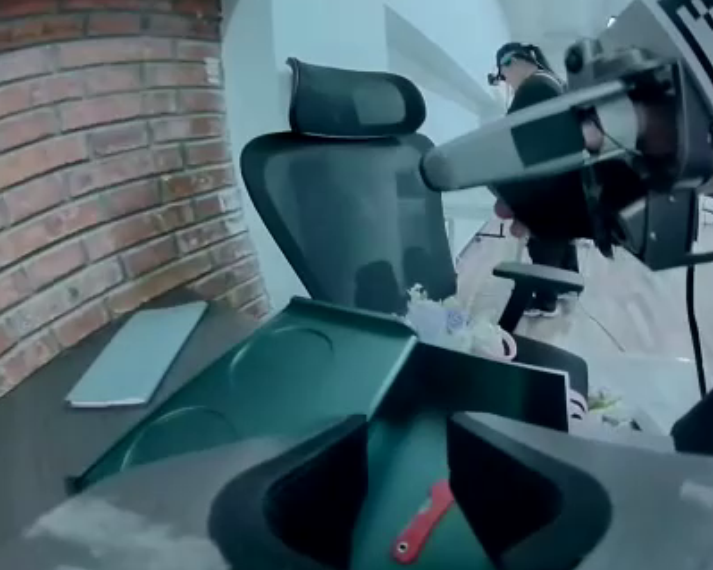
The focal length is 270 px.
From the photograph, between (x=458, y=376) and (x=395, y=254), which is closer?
(x=458, y=376)

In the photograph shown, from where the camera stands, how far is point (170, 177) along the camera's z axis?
48.7 cm

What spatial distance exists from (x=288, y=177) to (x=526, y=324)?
1.353m

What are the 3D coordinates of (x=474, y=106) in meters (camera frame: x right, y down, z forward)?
(0.923, -1.479, 1.809)

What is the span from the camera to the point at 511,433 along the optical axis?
2.58 inches

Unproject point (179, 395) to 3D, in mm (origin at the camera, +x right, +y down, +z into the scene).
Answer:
(-133, 81, 181)

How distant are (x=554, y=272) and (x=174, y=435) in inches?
28.93

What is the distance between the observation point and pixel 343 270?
0.518 metres

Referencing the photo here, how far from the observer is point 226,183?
58.9 cm

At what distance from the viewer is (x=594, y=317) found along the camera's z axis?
114.3cm

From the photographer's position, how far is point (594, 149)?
3.10 inches

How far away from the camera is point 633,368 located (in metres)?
0.784

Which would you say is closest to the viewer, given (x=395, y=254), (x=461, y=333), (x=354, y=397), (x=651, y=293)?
(x=354, y=397)

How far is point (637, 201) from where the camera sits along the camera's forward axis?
0.091 metres

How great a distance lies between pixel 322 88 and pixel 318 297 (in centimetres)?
36.7

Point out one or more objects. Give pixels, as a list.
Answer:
- utility knife [411,540]

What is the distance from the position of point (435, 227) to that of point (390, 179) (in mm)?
186

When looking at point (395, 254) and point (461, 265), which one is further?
point (461, 265)
